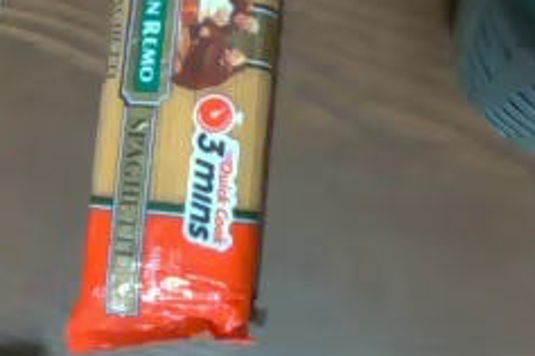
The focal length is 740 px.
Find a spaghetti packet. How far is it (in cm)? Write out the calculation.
Pixel: (174, 217)
Edges: (110, 48), (274, 67)
Span in the image = sqrt((274 - 110)^2 + (67 - 48)^2) = 165 px
Real span: about 8.4 cm
Distance = focal length * real span / span in the image = 740 * 8.4 / 165 = 37.7 cm
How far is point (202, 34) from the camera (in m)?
0.366
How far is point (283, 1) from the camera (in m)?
0.395
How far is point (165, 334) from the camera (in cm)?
36.3
